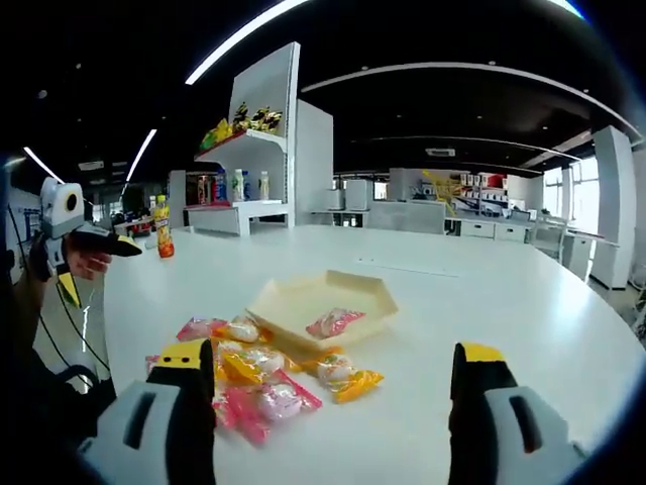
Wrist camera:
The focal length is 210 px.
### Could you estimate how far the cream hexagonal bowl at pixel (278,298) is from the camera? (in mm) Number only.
337

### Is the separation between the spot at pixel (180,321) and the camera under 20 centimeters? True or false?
False

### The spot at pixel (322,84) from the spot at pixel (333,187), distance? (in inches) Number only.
70.9

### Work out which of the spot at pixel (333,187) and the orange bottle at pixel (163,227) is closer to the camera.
orange bottle at pixel (163,227)

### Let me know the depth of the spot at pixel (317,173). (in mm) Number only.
3230

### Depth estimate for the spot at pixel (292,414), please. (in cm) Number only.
12.6

